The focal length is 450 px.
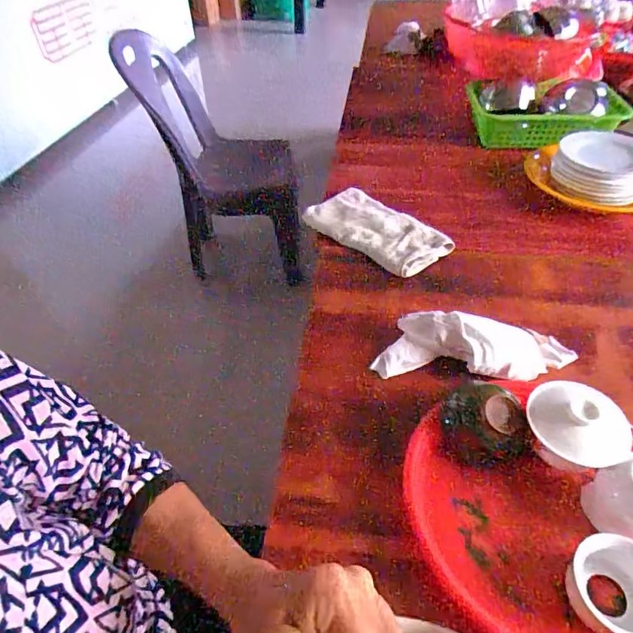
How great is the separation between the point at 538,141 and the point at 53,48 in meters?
2.241

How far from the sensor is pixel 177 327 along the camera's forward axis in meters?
2.296

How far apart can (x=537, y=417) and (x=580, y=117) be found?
0.727 m

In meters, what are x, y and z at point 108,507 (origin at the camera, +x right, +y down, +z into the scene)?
(-0.149, 0.137, 0.324)

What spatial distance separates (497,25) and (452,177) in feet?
1.240

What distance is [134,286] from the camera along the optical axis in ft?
7.445

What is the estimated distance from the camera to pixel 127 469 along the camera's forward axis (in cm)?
33.9

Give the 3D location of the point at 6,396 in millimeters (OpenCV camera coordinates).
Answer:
(-186, 48, 270)

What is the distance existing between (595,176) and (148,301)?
2.038 m

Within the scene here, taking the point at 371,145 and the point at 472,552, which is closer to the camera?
the point at 472,552

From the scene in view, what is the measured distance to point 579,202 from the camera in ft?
2.530

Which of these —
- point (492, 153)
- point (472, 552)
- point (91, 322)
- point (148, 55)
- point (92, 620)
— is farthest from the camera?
point (91, 322)

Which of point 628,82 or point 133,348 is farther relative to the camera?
point 133,348

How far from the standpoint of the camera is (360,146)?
1.010m

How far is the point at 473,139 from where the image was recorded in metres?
0.969

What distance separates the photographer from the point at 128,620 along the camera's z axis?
300 millimetres

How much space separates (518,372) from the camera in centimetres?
53.0

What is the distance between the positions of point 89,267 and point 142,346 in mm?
464

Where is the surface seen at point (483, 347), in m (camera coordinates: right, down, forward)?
(0.189, 0.035, 0.511)

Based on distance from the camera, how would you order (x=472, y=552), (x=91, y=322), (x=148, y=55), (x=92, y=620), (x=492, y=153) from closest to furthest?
(x=92, y=620), (x=472, y=552), (x=492, y=153), (x=148, y=55), (x=91, y=322)

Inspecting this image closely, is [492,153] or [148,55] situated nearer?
[492,153]

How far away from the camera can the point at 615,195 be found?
29.71 inches

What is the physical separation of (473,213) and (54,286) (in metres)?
1.968
